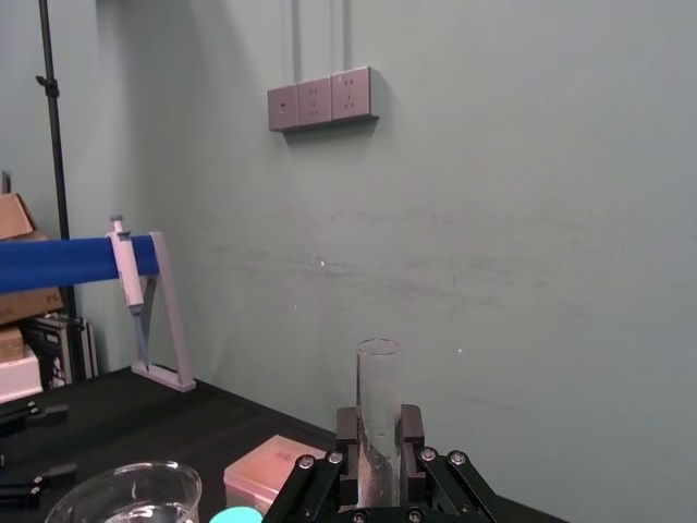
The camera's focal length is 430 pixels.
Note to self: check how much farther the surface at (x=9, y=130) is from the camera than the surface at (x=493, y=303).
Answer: 119.6 cm
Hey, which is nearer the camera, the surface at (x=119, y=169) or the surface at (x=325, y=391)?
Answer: the surface at (x=325, y=391)
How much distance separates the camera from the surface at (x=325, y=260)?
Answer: 94.5 cm
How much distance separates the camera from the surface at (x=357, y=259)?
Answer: 89.5 cm
